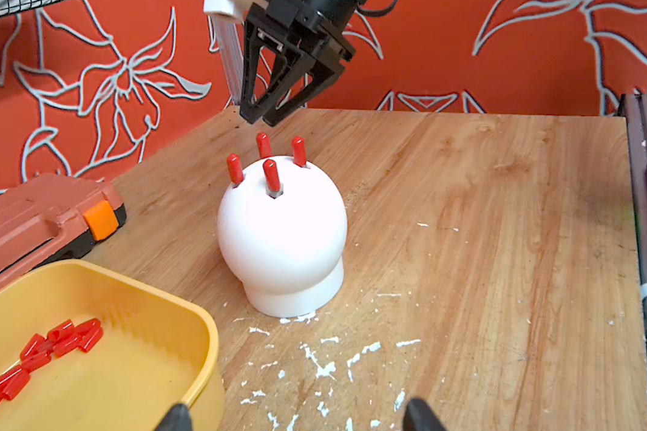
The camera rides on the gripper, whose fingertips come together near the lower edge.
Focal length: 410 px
Test item: indicate whether the red screw protection sleeve at (271, 174) is located left or right of the gripper.
[A] right [B] left
Answer: [B]
How far forward along the tool axis does the red screw protection sleeve at (271, 174) sit relative to the gripper's fingertips?
[A] 38 centimeters [B] 23 centimeters
Answer: [B]
